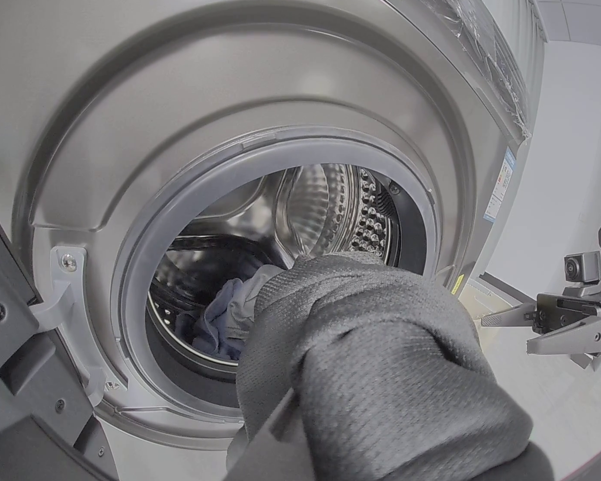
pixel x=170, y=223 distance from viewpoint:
11.4 centimetres.
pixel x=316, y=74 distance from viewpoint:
11.1 centimetres.
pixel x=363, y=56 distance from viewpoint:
11.3 centimetres.
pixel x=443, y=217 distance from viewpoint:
22.0 centimetres.
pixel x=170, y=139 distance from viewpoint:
10.2 centimetres.
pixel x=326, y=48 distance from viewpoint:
10.4 centimetres.
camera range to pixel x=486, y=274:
179.3 centimetres.
